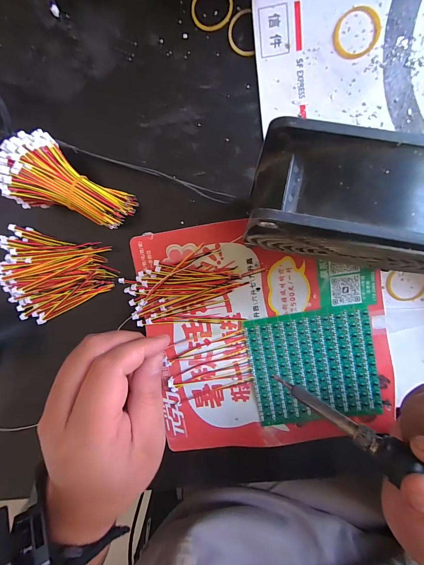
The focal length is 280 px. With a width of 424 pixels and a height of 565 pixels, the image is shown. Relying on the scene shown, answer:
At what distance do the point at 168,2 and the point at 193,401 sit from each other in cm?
32.2

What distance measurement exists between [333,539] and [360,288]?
0.795 feet

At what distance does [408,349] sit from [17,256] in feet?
1.101

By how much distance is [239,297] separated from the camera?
23.2cm

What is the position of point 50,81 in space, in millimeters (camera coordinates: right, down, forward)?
(-130, -162, 222)

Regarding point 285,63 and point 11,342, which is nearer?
point 285,63

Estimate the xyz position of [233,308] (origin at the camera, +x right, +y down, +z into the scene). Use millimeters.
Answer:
(19, 22, 234)

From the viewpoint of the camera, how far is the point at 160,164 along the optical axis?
225mm

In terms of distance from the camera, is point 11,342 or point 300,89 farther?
point 11,342

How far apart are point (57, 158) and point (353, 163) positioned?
0.198 m

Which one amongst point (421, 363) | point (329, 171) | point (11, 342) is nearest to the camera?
point (329, 171)

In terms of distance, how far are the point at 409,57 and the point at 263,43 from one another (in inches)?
4.15

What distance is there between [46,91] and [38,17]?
2.06 inches

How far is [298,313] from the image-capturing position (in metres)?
0.229

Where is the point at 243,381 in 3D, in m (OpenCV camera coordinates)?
(0.027, 0.086, 0.241)

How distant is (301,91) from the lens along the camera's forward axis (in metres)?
0.209

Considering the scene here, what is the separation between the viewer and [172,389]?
0.786 feet

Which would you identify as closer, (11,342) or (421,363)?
(421,363)

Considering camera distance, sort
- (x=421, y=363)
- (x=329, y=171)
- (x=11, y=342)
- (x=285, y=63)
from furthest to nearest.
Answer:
1. (x=11, y=342)
2. (x=421, y=363)
3. (x=285, y=63)
4. (x=329, y=171)

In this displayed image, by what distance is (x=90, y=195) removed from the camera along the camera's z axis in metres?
0.207

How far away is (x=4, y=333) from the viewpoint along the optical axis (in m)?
0.316

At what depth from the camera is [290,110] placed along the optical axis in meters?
0.212

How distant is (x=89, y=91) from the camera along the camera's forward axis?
0.222m
